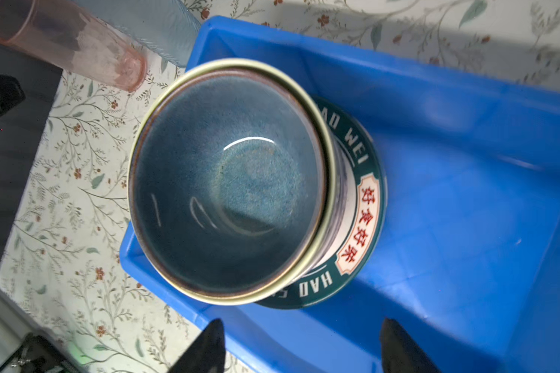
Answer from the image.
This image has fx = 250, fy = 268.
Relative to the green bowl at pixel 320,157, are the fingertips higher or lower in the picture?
In the picture, the fingertips appear lower than the green bowl at pixel 320,157.

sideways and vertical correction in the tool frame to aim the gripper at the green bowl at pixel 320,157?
To line the gripper up with the green bowl at pixel 320,157 in its own frame, it should move 1.1 cm right and 3.6 cm up.

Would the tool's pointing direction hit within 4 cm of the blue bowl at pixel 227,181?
No.

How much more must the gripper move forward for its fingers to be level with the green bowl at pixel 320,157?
Moving straight along its axis, the tool tip reaches the level of the green bowl at pixel 320,157 after 8.0 cm.

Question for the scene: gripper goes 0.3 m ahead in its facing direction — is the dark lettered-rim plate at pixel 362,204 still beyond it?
No.

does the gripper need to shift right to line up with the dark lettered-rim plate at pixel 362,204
Yes.

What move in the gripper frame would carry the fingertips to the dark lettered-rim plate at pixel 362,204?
In the gripper's own frame, the offset from the fingertips to the dark lettered-rim plate at pixel 362,204 is 5.6 cm right, 2.8 cm down and 13.8 cm forward.

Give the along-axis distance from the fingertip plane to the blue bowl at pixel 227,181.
Projected onto the approach axis, the distance from the fingertips to the blue bowl at pixel 227,181 comes to 14.4 cm.

